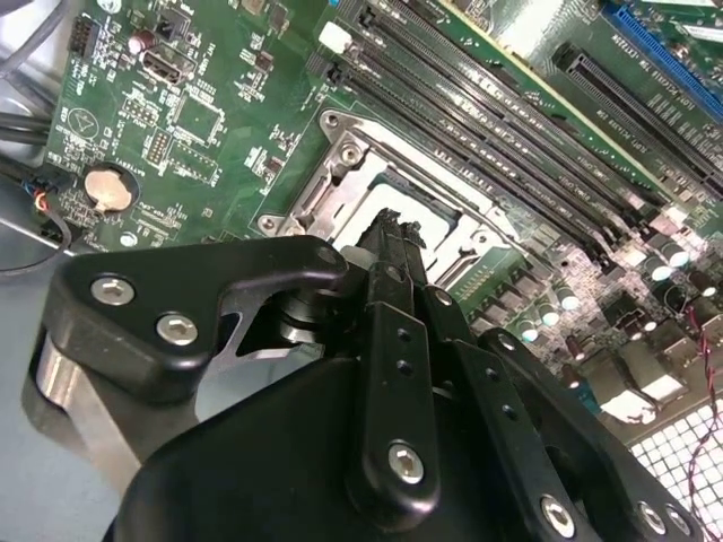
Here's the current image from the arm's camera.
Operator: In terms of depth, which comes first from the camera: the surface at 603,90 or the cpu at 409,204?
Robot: The surface at 603,90 is the nearer one.
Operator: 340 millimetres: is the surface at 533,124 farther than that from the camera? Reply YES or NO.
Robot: NO
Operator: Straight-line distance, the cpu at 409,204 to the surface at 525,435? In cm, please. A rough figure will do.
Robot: It comes to 12 centimetres.
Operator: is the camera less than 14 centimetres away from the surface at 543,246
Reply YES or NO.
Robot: NO
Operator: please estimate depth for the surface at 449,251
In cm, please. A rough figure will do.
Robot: 20 centimetres or so.
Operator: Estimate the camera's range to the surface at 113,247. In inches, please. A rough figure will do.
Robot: Approximately 9 inches.
